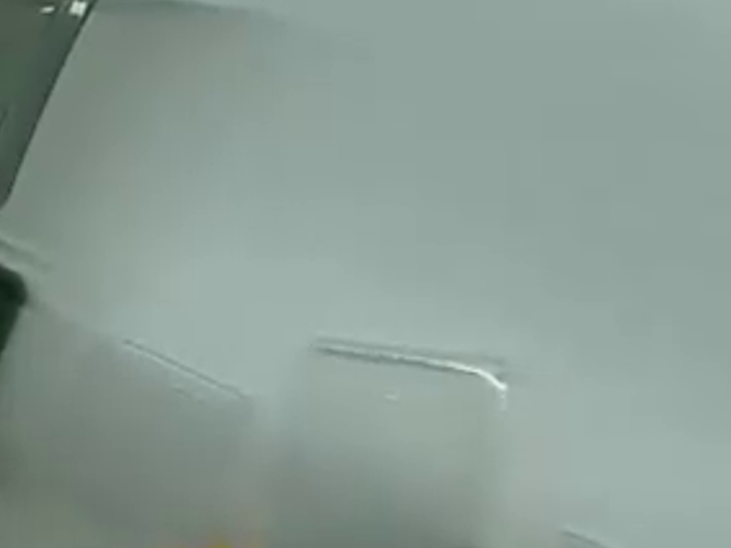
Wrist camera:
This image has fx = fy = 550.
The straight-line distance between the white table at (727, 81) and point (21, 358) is 25.9 cm.
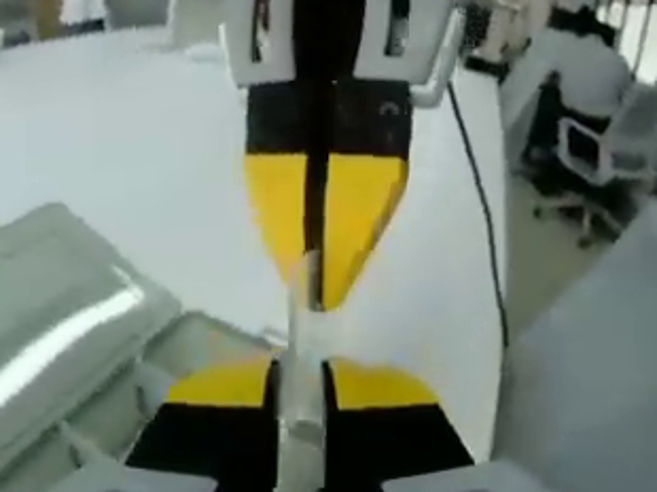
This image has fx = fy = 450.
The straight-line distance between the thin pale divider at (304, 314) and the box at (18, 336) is 17.1 cm.
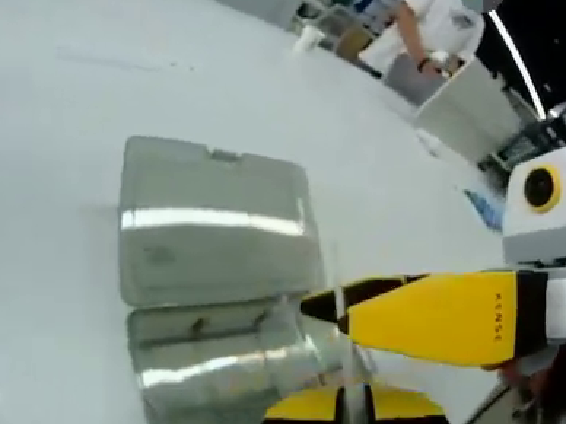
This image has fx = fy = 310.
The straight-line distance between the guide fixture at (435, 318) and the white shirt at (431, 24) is 151.5 cm.
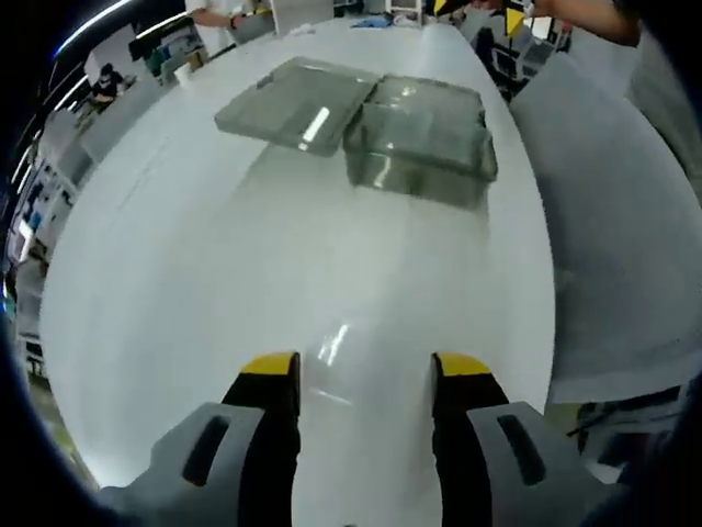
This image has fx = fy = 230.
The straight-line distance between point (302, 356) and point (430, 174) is 15.2 cm.
